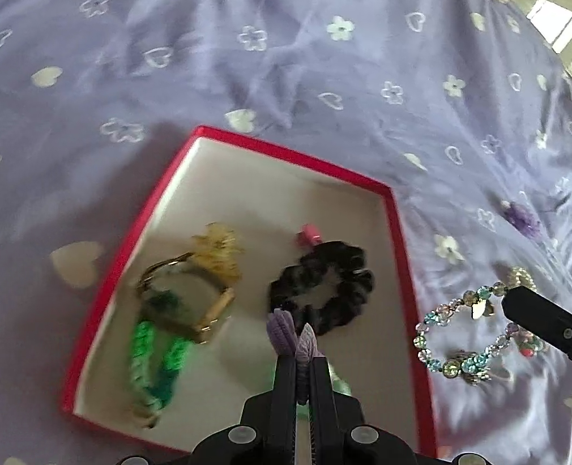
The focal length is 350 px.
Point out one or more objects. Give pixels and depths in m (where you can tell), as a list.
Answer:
- black scrunchie (322, 291): 0.250 m
- beaded bracelet (458, 325)
- purple hair tie (294, 339)

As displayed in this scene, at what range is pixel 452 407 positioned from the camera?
222 millimetres

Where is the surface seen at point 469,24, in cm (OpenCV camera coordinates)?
(33.0, -40.2, 50.1)

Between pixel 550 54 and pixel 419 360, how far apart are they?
86.2cm

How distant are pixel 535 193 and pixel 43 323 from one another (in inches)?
34.09

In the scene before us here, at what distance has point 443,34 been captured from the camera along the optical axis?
20.33 inches

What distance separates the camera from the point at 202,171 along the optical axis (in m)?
0.318

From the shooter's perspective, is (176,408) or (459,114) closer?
(176,408)

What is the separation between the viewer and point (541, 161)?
607 millimetres

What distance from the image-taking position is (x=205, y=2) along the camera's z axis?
402mm

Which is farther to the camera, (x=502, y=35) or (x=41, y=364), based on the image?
(x=502, y=35)

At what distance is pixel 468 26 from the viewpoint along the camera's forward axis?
50.3 cm

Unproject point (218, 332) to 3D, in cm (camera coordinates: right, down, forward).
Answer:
(-4.3, 6.3, 21.4)

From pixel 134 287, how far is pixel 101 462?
0.110m

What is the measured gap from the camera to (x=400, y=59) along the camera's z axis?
530mm

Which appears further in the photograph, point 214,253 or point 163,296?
point 214,253

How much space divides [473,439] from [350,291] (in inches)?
5.92

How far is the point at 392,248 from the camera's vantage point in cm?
31.2
